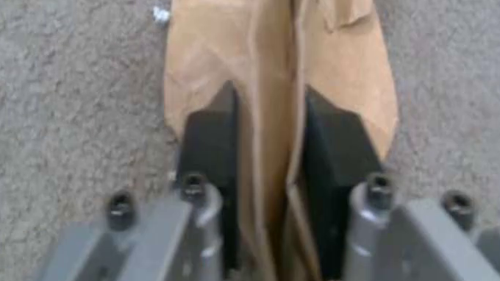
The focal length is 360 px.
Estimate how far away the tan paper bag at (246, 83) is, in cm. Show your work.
Actual size ≈ 8.6 cm
Edge pixels: (164, 83), (393, 83)
Size in pixels = 393 - 164 = 229 px
Distance from the camera = focal length · actual size / size in pixels = 360 · 8.6 / 229 = 13.5 cm
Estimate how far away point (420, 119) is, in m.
0.158
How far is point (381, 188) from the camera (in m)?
0.082
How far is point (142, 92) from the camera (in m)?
0.134
